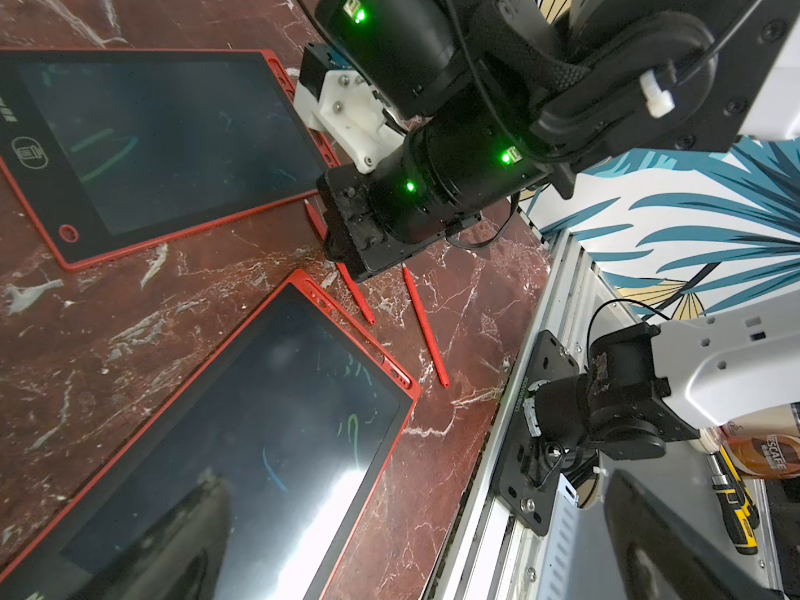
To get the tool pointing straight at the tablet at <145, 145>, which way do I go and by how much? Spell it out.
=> Left: nineteen centimetres and up: four centimetres
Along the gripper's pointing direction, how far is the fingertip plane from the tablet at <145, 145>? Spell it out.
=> Twenty-two centimetres
